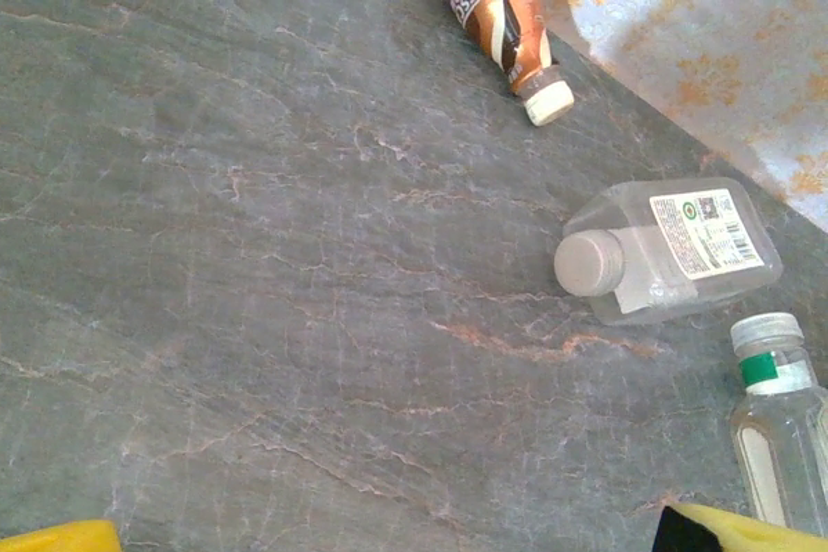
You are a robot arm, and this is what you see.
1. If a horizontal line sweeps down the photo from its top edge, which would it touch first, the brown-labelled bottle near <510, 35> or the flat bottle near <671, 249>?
the brown-labelled bottle
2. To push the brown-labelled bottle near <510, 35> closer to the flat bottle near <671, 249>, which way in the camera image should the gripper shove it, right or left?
right
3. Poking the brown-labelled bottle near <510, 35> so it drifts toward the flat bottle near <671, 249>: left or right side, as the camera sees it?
left
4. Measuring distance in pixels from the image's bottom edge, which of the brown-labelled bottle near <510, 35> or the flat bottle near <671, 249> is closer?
the flat bottle
